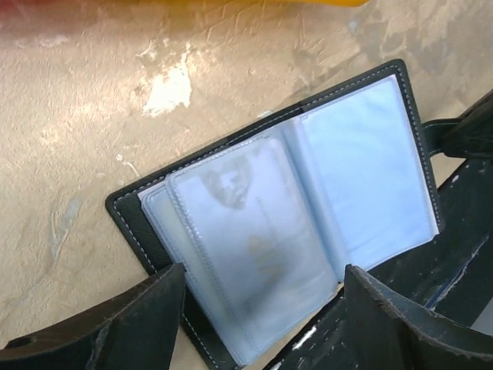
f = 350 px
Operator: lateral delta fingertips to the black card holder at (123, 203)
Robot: 56 mm to the left
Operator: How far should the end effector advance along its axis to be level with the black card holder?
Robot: 16 mm
